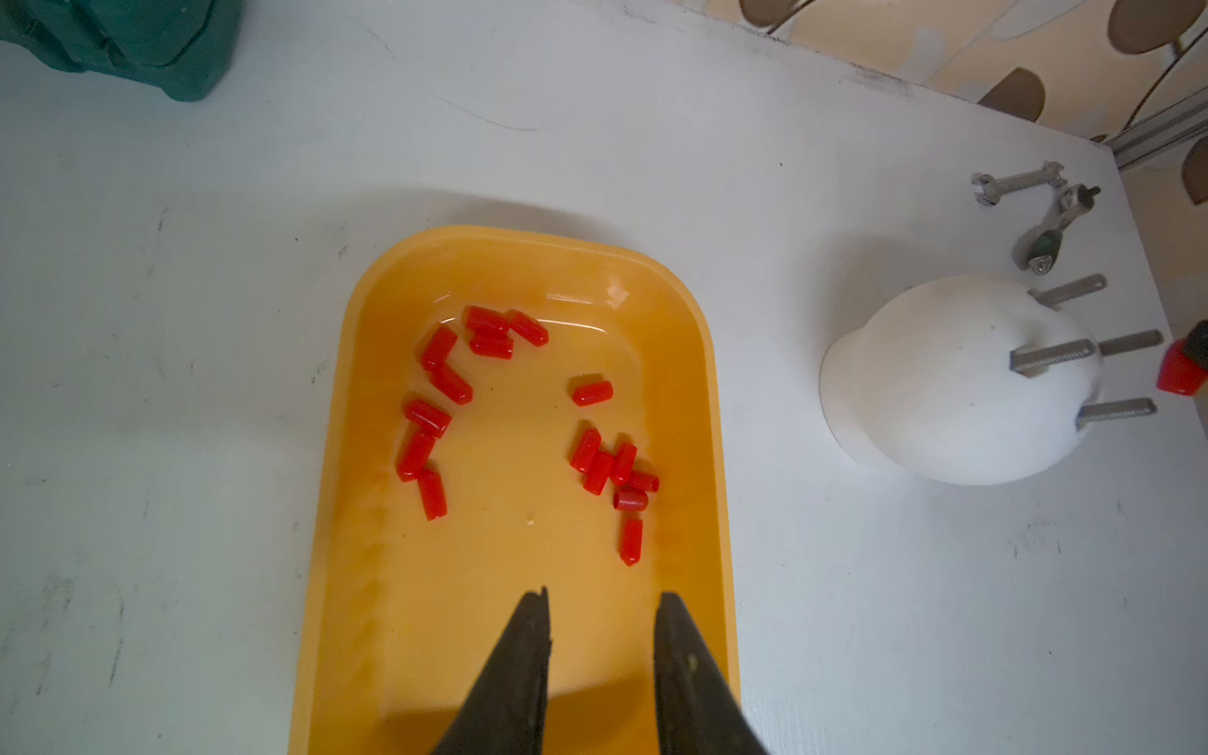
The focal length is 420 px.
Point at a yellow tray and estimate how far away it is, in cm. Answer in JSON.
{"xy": [417, 586], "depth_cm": 20.8}
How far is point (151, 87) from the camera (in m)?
0.224
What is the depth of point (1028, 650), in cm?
30.9
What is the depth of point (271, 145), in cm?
23.5
